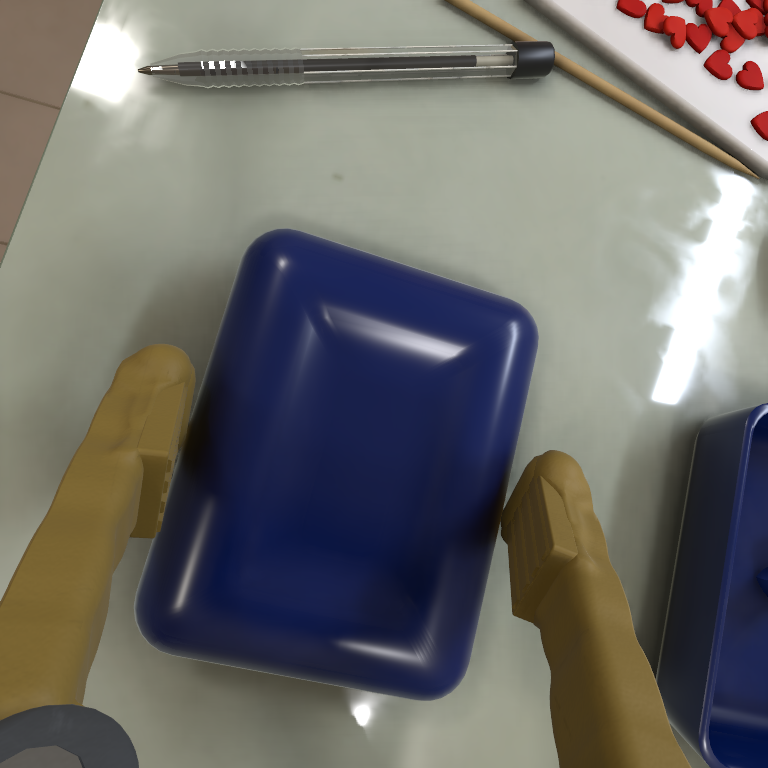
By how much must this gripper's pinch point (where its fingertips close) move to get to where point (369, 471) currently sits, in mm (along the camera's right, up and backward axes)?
(3, -6, 7)

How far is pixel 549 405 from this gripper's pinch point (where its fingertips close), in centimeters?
7.3

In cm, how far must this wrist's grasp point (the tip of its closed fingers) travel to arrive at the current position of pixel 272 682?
7.7

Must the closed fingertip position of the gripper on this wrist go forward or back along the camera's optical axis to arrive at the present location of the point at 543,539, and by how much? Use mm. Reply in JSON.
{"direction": "back", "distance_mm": 27}

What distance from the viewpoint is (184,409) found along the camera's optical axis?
12.0cm

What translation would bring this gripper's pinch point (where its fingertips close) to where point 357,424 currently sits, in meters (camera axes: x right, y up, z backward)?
(-0.001, 0.006, 0.007)

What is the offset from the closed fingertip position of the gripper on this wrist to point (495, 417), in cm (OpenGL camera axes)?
(3.6, 0.8, 0.2)

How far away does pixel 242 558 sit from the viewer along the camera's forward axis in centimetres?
11.9

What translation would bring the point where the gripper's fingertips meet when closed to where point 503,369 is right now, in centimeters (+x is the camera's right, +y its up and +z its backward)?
(3.9, 2.1, 0.0)

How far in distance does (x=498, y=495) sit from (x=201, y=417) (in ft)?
0.265

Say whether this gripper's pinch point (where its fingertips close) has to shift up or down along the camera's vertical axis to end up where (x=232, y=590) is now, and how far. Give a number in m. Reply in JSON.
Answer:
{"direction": "down", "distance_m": 0.032}

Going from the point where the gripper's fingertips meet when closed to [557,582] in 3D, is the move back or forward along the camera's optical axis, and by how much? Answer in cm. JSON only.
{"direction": "back", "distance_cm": 3.1}

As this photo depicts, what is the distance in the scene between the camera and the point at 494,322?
0.445 ft

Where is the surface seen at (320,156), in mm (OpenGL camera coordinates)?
(-21, 75, -164)

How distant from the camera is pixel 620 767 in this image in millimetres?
67

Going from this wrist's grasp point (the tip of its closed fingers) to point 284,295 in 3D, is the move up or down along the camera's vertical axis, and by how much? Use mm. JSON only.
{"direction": "up", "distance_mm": 39}

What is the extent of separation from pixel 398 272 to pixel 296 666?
0.103 m

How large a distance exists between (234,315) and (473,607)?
3.89 inches

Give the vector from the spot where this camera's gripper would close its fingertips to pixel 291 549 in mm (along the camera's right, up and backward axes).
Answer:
(-17, -24, 12)

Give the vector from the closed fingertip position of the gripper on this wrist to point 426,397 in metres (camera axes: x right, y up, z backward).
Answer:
(0.018, 0.013, 0.002)
